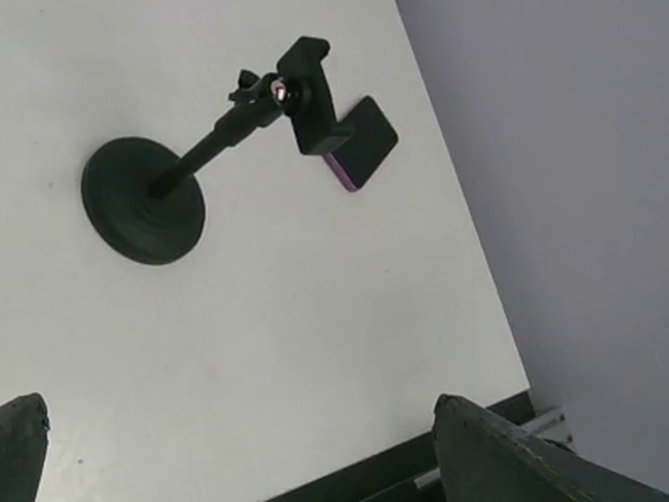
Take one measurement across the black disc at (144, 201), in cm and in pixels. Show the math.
Physical span ≈ 10.8 cm
Edge pixels: (96, 153), (191, 248)
Span in pixels = √((191 - 96)² + (248 - 153)²) = 134 px
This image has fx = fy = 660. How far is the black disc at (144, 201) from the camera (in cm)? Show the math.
Distance = focal length · physical span / span in pixels = 660 · 10.8 / 134 = 53.2 cm
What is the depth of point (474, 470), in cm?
12.1
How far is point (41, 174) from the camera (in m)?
0.502
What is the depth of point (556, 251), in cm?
85.3
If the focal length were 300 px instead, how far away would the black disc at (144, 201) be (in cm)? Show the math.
Distance = focal length · physical span / span in pixels = 300 · 10.8 / 134 = 24.2 cm
